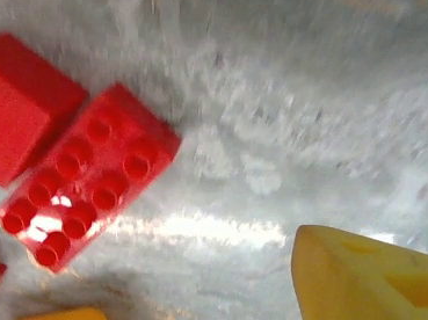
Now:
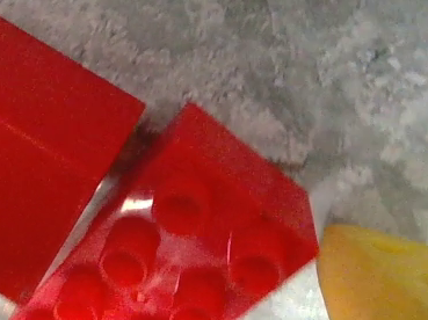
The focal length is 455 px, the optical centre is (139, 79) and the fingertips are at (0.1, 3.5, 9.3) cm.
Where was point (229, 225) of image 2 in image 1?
[126, 143]
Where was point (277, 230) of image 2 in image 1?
[151, 146]
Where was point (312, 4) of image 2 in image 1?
[184, 29]
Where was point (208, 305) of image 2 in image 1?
[112, 188]
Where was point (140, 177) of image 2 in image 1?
[82, 116]
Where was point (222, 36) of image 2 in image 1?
[136, 44]
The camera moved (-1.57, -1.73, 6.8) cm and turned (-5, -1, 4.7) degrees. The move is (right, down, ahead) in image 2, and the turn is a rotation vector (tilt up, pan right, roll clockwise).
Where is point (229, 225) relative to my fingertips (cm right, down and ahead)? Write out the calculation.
Same point in image 1: (126, 143)
Lens distortion: small
Without the rotation = (126, 143) rotated by (5, 1, -4.7) degrees = (138, 103)
Disparity in y = 103 - 225 = -122 px
Pixels from centre = 103 - 79 = 24 px
Depth = (focal length * move down - pixels from centre * move ahead) / disparity = (455 * (-1.73) - 24 * 6.8) / (-122) = (-787.15 - 163.2) / (-122) = -950.35 / (-122) = 7.8 cm
Right of the camera = (x - centre x) * depth / focal length = (229 - 139) * 7.8 / 455 = 1.5 cm
Down from the camera = (y - centre y) * depth / focal length = (225 - 79) * 7.8 / 455 = 2.5 cm
From the fingertips = (right, down, depth) - fingertips = (1.5, 2.5, 7.8) - (0.1, 3.5, 9.3) = (1.4, -1.0, -1.5) cm
Is that point where the fingertips would close? maybe
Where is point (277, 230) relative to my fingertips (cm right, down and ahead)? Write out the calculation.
Same point in image 1: (151, 146)
Lens distortion: small
Without the rotation = (151, 146) rotated by (5, 1, -4.7) degrees = (163, 104)
Disparity in y = 104 - 230 = -126 px
Pixels from centre = 104 - 79 = 25 px
Depth = (focal length * move down - pixels from centre * move ahead) / disparity = (455 * (-1.73) - 25 * 6.8) / (-126) = (-787.15 - 170) / (-126) = -957.15 / (-126) = 7.6 cm
Right of the camera = (x - centre x) * depth / focal length = (277 - 139) * 7.6 / 455 = 2.3 cm
Down from the camera = (y - centre y) * depth / focal length = (230 - 79) * 7.6 / 455 = 2.5 cm
From the fingertips = (right, down, depth) - fingertips = (2.3, 2.5, 7.6) - (0.1, 3.5, 9.3) = (2.2, -1.0, -1.7) cm
Is that point where the fingertips would close? maybe
